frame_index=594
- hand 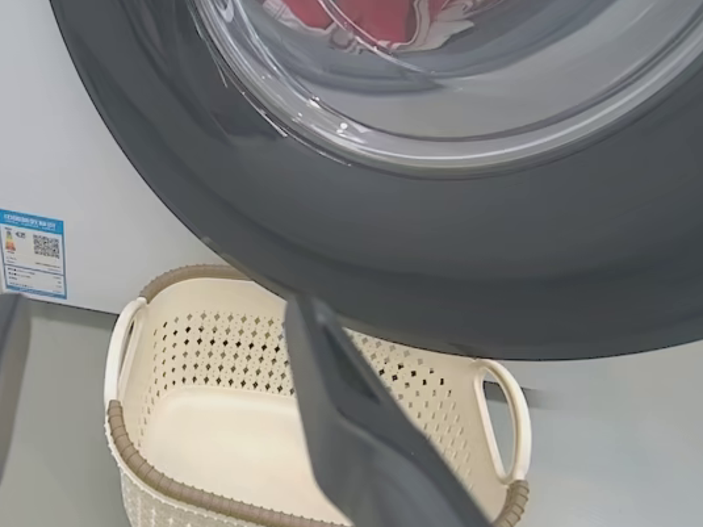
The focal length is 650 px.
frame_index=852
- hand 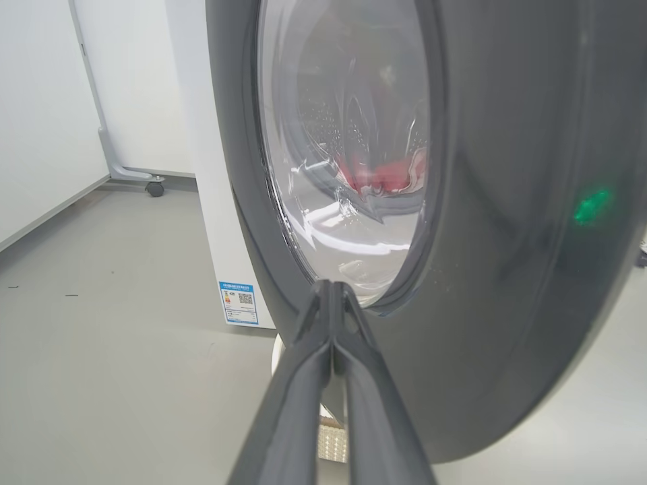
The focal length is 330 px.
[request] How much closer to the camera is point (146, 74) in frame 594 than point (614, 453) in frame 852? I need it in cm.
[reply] 8.8
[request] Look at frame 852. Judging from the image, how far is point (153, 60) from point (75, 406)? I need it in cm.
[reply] 80.3
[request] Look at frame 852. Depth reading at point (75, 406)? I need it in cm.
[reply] 51.9
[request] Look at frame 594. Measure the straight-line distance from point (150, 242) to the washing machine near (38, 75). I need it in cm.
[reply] 16.9
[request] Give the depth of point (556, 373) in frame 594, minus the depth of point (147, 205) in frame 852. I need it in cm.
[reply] -35.7
